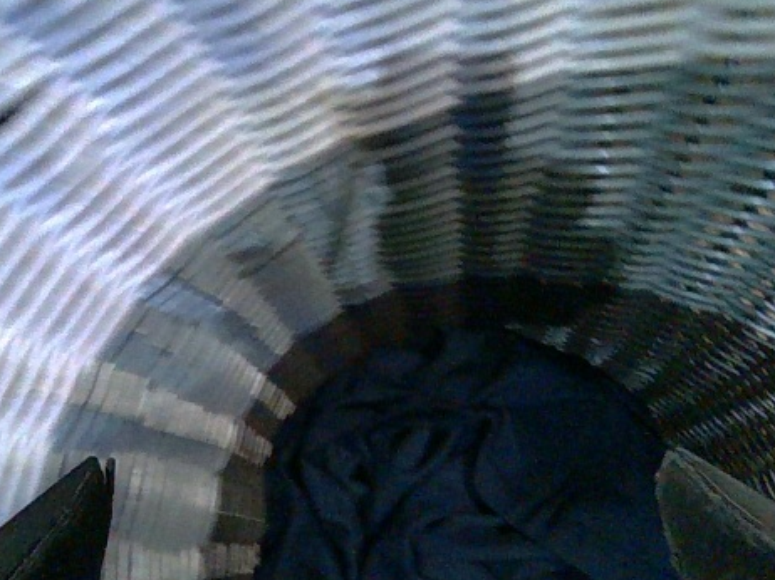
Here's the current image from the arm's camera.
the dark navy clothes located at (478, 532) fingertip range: 0.295 m.
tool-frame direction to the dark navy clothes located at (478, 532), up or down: Down.
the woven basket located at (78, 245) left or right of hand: Left.
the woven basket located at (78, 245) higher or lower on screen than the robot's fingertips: Higher.
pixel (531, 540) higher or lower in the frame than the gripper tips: Lower.
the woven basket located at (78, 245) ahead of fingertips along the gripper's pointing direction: 0.120 m.
